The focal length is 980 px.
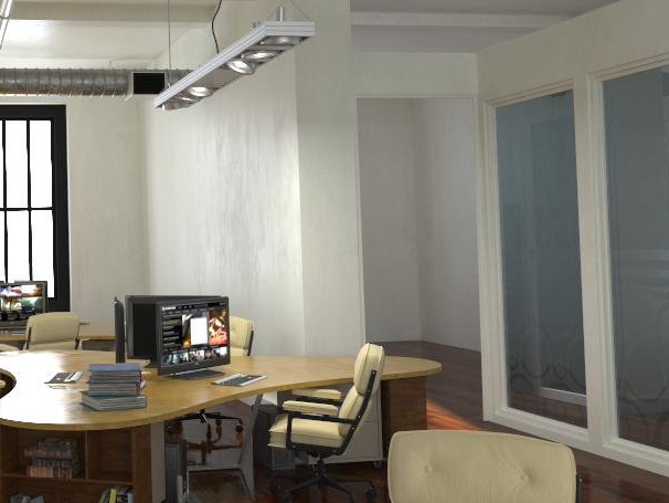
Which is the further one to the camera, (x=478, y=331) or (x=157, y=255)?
(x=478, y=331)

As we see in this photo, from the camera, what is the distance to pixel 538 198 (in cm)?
902

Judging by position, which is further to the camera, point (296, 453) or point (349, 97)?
point (349, 97)

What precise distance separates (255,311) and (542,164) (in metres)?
3.14

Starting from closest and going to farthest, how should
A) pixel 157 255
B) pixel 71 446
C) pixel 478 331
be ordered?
pixel 71 446 < pixel 157 255 < pixel 478 331

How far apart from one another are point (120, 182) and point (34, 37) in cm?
355

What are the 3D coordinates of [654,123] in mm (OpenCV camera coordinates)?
(2219, -931, 7720)

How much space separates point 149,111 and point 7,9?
568 cm

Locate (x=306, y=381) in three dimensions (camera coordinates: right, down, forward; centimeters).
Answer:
(-20, 89, 687)

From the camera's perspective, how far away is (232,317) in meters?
9.07

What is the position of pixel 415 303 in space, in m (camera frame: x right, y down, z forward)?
(1.28, 0.85, 17.16)

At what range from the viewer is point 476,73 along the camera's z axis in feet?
31.7

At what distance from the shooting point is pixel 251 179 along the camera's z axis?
1023 centimetres

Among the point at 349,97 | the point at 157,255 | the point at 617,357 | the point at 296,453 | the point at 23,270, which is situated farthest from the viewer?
the point at 23,270

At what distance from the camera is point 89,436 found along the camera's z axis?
216 inches

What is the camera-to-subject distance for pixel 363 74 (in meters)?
9.22

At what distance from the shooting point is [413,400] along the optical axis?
758cm

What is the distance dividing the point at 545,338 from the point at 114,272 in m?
8.04

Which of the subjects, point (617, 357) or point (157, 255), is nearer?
point (617, 357)

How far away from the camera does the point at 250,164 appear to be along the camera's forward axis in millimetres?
10252

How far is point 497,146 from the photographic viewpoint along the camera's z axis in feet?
31.3

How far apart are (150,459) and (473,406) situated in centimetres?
543

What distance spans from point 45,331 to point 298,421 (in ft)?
12.9
